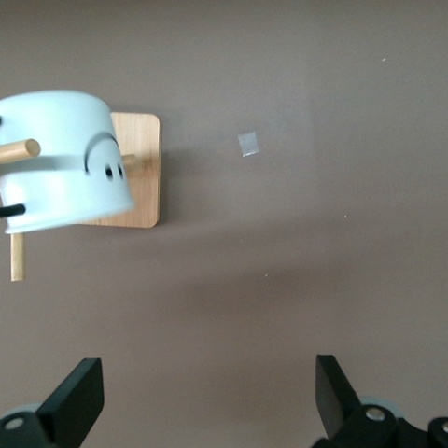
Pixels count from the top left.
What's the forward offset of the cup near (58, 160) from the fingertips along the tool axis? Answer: 7.5 centimetres
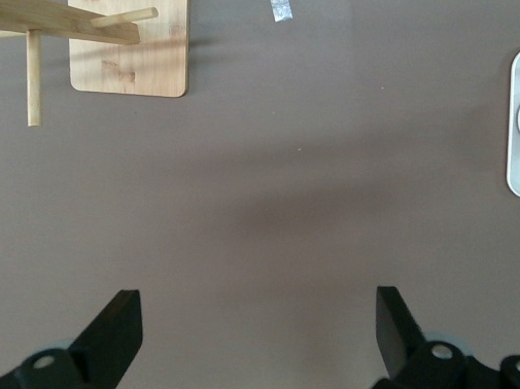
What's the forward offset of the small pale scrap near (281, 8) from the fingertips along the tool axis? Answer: 38.8 centimetres
